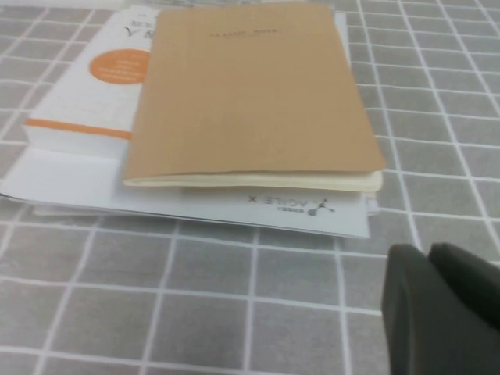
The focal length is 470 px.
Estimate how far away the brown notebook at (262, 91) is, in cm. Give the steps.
Actual size ~ 13.7 cm
Endpoints: (141, 97), (355, 87)
Apparent size = sqrt((355 - 141)**2 + (97 - 87)**2) = 214 px
Depth = focal length * actual size / apparent size = 470 * 13.7 / 214 = 30.1 cm
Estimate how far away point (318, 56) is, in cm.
32.7
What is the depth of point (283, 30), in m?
0.355
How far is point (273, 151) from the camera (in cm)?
26.1
